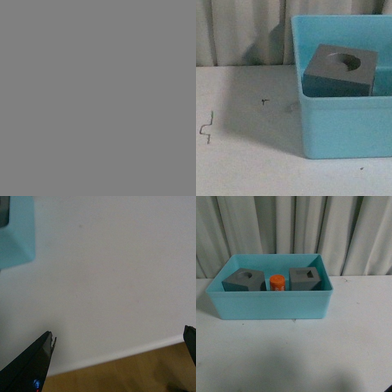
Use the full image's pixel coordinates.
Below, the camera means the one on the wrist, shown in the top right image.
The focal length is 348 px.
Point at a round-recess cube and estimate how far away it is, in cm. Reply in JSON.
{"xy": [340, 72], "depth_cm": 46.4}
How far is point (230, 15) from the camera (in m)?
0.571
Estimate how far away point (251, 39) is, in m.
0.607
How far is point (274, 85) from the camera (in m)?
0.585
